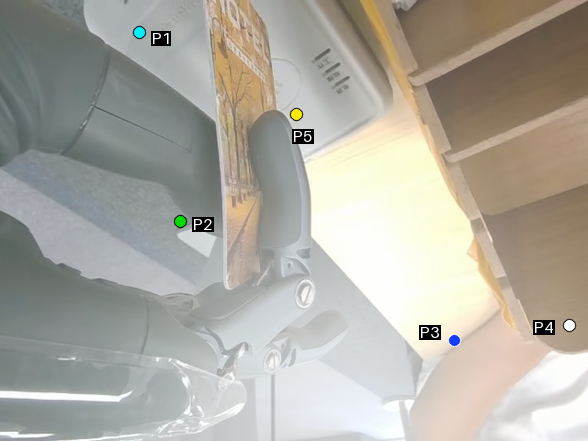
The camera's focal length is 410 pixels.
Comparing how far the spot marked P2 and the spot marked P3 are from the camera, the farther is the spot marked P2.
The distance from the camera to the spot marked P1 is 160 mm.
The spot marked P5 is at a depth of 195 mm.
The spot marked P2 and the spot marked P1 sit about 1624 mm from each other.
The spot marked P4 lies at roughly 150 mm from the camera.
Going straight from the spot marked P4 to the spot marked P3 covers 407 mm.
